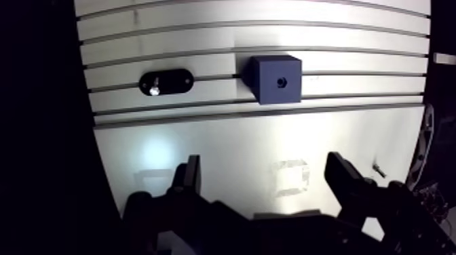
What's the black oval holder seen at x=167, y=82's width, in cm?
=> roughly 4.6 centimetres
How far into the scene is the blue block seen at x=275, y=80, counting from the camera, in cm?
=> roughly 41.9 centimetres
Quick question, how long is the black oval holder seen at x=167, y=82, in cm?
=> roughly 10.7 centimetres
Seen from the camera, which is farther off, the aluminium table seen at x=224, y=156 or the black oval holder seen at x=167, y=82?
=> the aluminium table
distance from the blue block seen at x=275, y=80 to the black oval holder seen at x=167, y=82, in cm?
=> roughly 19.4 centimetres
